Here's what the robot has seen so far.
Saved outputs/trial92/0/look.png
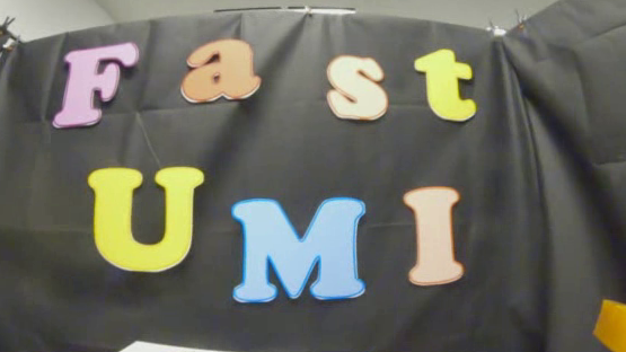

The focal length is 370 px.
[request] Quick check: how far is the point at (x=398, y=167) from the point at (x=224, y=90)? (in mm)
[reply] About 589 millimetres, straight-line.
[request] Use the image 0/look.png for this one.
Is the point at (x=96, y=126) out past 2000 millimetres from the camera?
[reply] no
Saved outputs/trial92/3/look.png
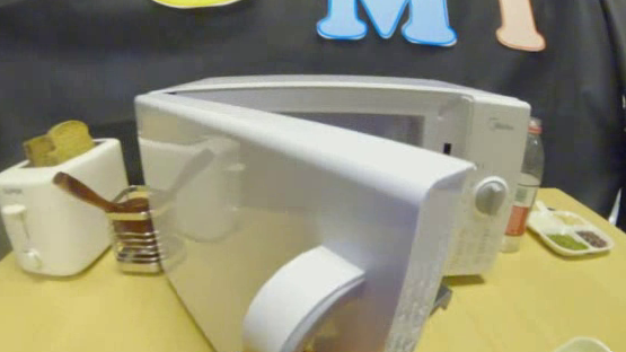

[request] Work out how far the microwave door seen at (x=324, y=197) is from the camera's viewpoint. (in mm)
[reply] The depth is 124 millimetres.
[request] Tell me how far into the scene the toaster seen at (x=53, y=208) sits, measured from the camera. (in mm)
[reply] 373 millimetres or so.
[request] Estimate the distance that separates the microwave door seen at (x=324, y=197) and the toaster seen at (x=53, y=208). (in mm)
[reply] About 419 millimetres.
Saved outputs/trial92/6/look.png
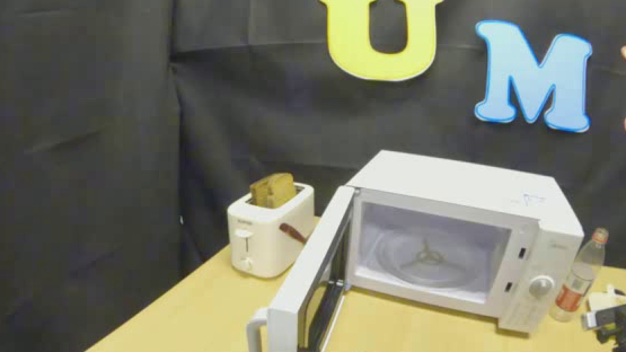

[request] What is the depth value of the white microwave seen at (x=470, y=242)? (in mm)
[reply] Estimated at 748 millimetres.
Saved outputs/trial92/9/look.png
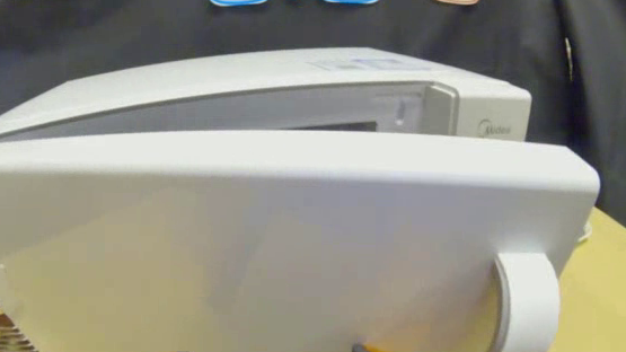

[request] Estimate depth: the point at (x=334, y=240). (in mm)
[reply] Estimated at 119 millimetres.
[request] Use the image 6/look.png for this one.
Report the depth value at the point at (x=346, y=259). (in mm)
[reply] Maybe 664 millimetres.
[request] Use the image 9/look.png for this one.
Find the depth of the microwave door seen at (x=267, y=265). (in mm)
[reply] Roughly 127 millimetres.
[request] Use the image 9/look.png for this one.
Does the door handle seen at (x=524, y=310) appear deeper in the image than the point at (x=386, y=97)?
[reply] no
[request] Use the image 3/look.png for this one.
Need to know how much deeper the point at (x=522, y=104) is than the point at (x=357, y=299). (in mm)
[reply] 248 millimetres more distance.
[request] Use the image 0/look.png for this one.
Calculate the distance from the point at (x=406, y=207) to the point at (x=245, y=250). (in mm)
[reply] About 487 millimetres apart.
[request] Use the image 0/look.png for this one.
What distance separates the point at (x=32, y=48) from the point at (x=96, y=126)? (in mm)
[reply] Roughly 566 millimetres in a straight line.
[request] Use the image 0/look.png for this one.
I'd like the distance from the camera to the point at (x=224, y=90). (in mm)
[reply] It's 1064 millimetres away.
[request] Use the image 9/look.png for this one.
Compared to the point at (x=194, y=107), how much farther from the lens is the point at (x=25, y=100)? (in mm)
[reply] Close to 278 millimetres.
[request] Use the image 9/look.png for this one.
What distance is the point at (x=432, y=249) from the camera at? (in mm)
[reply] Roughly 118 millimetres from the viewpoint.
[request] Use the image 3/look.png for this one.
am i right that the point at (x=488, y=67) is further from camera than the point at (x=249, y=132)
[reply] yes
